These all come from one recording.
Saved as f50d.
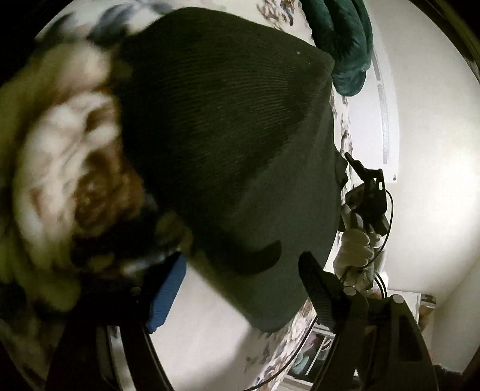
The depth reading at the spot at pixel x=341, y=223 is 27.0 centimetres.
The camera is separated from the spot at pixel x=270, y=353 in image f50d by 22.6 centimetres.
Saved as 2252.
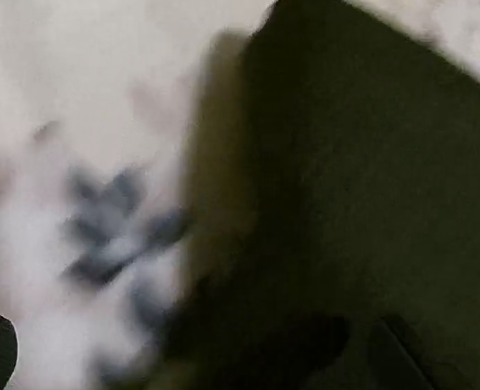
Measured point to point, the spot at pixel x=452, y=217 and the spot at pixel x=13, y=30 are 20.1 centimetres apart.
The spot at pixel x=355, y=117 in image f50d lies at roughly 110.1 centimetres from the camera.
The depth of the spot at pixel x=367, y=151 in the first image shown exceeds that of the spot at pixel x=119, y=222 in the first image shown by 114.1 centimetres.
